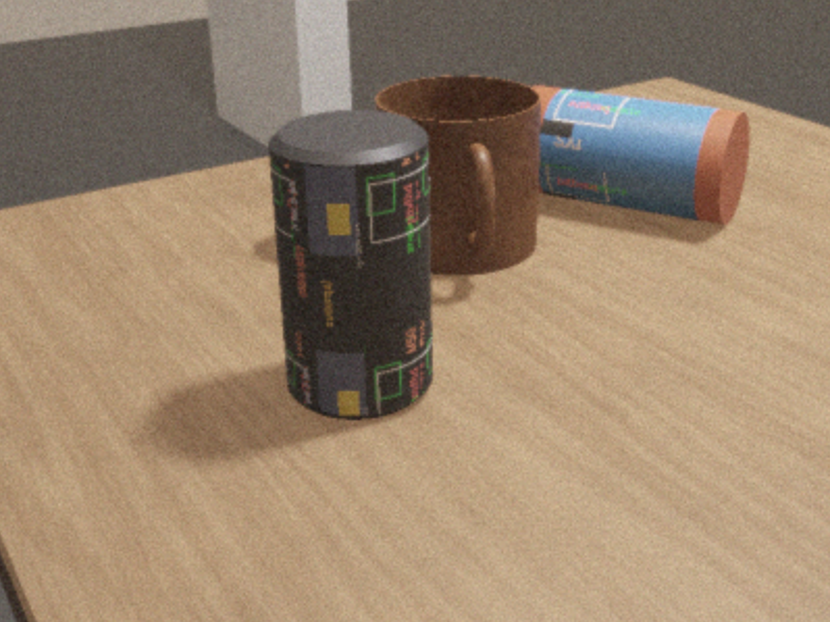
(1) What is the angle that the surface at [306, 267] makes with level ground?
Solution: 90°.
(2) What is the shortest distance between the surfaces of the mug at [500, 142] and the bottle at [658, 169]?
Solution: 2.3 centimeters.
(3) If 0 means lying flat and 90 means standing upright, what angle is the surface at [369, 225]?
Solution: 90°.
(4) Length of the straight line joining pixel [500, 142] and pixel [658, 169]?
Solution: 11.7 centimeters.
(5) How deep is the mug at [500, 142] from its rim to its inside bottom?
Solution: 8.7 centimeters.
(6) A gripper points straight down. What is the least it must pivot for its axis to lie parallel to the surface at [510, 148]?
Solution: 1°.
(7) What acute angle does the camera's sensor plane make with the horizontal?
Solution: 63°.
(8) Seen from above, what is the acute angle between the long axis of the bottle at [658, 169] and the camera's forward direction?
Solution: 60°.
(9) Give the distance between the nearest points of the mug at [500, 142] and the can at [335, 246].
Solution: 7.1 centimeters.
